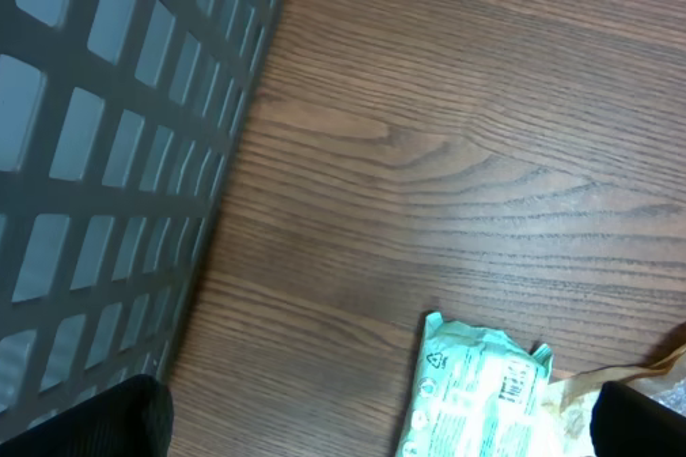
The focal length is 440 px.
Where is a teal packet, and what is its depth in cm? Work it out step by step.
Location: (480, 381)
Edge pixels: (411, 400), (532, 429)
Apparent size = √((532 - 411)² + (429 - 400)²) = 124 px
Real size ≈ 7.2 cm
Depth = focal length · real size / apparent size = 440 · 7.2 / 124 = 25.5 cm
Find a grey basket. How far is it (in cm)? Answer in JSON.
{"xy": [97, 89], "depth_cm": 13.0}
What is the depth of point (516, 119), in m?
0.275
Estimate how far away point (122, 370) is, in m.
0.206
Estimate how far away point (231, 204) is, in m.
0.289
